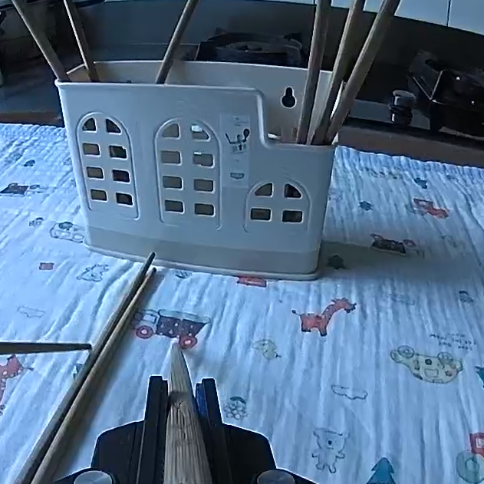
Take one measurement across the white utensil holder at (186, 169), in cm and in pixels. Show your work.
Actual size ≈ 15.6 cm
Opposite edges: (185, 266), (199, 62)
Size in the image = √((199 - 185)² + (266 - 62)²) = 204 px
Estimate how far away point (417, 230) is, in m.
0.394
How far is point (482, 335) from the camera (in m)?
0.286
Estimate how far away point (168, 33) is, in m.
1.056
